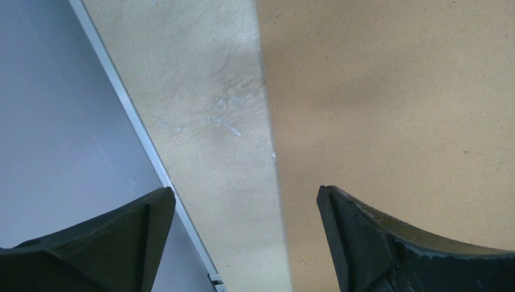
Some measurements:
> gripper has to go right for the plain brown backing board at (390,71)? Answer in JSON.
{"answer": true}
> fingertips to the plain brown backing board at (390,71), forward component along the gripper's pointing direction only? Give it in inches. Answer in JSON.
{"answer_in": 3.4}
